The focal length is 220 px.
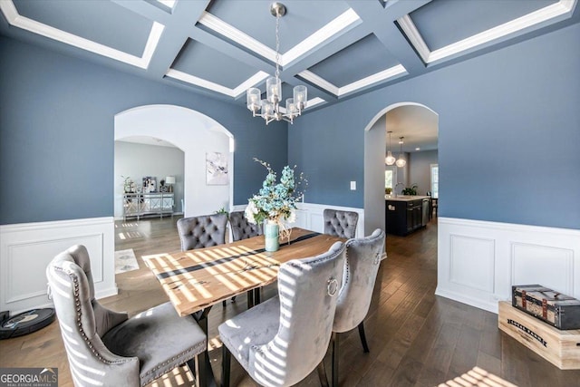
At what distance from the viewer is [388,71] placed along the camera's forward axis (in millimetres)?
2896

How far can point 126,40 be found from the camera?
2.28 m

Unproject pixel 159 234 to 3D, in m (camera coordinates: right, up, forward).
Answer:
(-3.59, -1.12, 5.98)

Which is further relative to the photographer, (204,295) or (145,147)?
(145,147)

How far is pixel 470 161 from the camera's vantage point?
8.21 ft

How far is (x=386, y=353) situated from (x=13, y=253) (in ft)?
11.9

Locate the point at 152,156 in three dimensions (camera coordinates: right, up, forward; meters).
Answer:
(-5.81, 1.57, 9.23)

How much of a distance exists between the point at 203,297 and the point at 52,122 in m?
2.73

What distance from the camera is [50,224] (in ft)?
7.66

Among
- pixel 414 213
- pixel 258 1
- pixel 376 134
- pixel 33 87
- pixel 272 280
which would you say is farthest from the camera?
pixel 414 213

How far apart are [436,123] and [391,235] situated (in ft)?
10.1

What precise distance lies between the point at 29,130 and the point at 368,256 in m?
3.44

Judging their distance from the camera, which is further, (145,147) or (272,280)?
(145,147)

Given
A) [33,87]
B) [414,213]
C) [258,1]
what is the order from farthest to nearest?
[414,213] → [33,87] → [258,1]

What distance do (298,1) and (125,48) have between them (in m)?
1.99

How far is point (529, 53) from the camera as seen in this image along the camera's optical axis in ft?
7.02

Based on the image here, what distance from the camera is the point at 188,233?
229 centimetres

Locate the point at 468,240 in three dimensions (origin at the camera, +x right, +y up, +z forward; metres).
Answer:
(2.07, -0.55, 2.53)

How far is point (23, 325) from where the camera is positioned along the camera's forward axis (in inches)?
77.0

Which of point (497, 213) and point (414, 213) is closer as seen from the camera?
point (497, 213)

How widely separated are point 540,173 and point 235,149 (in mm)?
3898

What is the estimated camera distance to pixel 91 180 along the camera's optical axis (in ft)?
8.42

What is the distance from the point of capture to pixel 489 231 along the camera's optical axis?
7.80 feet
